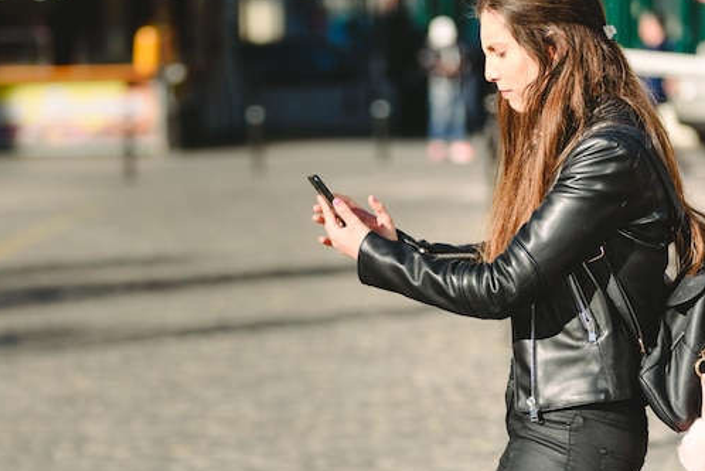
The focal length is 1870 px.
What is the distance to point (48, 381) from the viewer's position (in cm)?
922

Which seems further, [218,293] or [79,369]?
[218,293]

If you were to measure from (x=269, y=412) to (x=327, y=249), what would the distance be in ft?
23.7

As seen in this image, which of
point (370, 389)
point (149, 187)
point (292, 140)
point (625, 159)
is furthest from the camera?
point (292, 140)

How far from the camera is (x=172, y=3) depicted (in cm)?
3442

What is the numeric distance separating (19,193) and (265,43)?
21708mm

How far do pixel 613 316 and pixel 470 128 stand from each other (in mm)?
31159

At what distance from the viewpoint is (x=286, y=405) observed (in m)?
8.44

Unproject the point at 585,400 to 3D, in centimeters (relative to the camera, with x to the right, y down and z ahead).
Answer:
(43, 30, 342)

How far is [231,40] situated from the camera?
42.1 meters

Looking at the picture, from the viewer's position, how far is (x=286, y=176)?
24933mm

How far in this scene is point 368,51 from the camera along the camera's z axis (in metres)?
43.6

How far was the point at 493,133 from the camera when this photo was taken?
41.6 ft

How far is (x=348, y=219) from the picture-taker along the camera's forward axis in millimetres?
3463

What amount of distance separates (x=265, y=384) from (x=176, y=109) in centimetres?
2380

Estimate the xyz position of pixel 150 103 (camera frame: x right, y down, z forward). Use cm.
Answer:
(-351, -229, 3251)

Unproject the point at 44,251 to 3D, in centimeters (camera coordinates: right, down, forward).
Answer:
(-261, 13, 1581)

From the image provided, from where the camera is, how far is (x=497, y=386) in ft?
29.0

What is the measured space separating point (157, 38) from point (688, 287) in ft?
97.3

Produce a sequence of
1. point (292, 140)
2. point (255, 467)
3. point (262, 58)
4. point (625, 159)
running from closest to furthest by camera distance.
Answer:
point (625, 159)
point (255, 467)
point (292, 140)
point (262, 58)

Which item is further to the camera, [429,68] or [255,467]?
[429,68]

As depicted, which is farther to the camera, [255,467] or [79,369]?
[79,369]

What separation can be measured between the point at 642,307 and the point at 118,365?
6.47m
